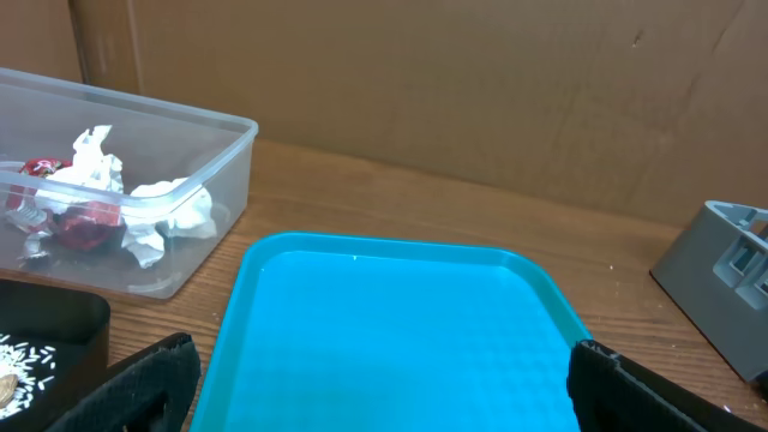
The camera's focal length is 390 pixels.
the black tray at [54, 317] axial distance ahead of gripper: 12.2 centimetres
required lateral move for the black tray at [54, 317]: left
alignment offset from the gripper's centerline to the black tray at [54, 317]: 21.2 centimetres left, 9.4 centimetres down
